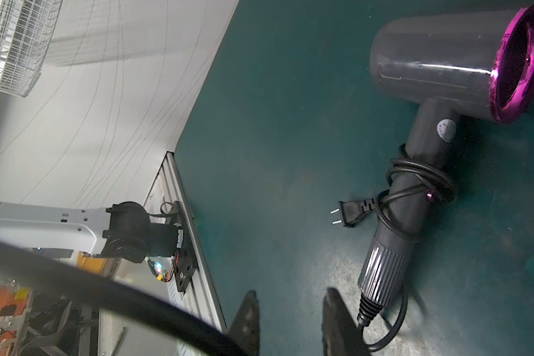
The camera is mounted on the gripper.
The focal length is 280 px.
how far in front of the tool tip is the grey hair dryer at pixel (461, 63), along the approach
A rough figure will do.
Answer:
15 centimeters
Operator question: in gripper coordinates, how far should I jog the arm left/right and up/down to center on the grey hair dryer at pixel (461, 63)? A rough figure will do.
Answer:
Right by 13 centimeters / up by 4 centimeters
